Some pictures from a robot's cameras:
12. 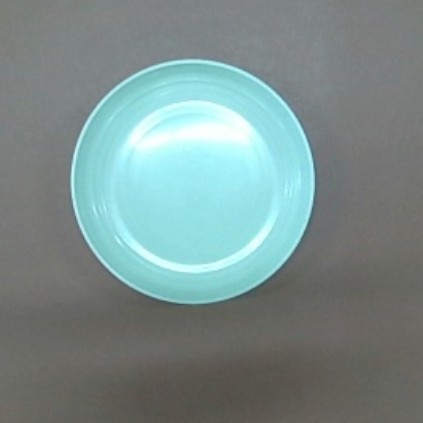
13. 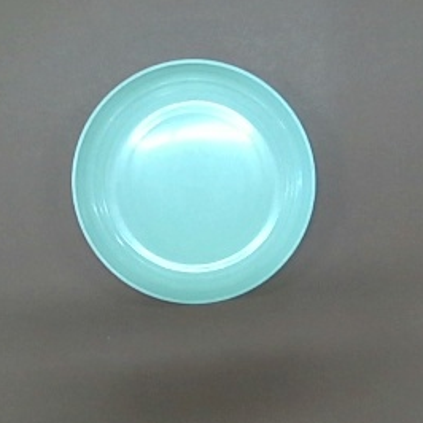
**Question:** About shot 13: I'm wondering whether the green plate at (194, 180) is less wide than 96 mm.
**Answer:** no

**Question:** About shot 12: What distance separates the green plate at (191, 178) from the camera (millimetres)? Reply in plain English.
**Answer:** Depth: 520 mm.

